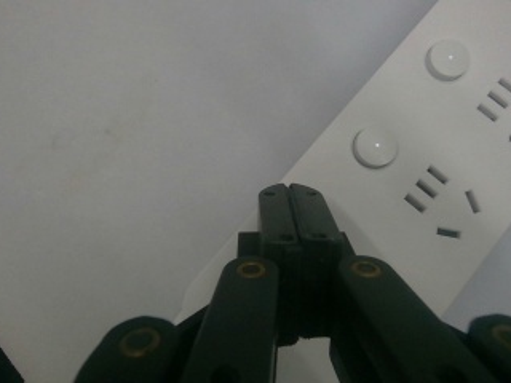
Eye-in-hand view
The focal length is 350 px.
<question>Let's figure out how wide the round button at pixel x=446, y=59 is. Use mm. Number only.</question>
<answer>14</answer>
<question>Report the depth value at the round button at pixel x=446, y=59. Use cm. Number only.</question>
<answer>12.1</answer>
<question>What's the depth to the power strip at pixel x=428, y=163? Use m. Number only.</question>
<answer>0.116</answer>
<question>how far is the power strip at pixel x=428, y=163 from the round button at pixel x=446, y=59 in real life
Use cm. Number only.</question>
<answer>3.8</answer>
